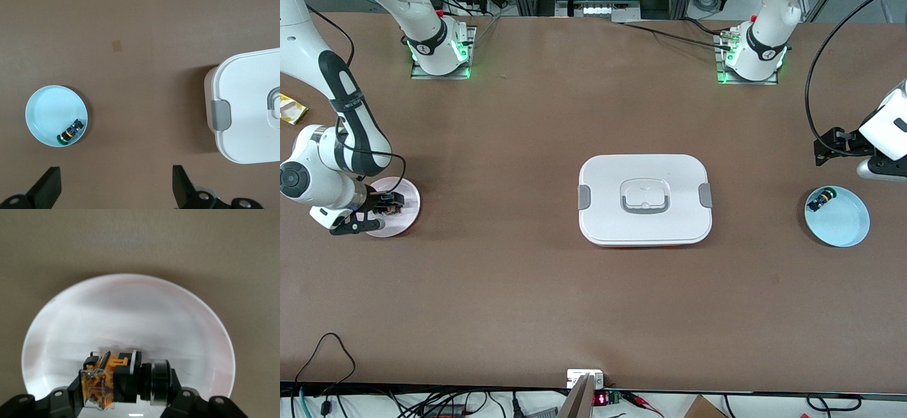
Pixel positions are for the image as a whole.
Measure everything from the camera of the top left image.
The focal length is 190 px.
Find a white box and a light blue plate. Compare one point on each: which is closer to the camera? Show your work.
White box: pixel (249, 120), depth ≈ 38.5 cm
Light blue plate: pixel (50, 115), depth ≈ 56.5 cm
Compare the depths: 38.5 < 56.5
Closer: white box
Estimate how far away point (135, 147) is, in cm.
56.6
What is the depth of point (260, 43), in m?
0.508
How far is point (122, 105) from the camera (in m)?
0.551
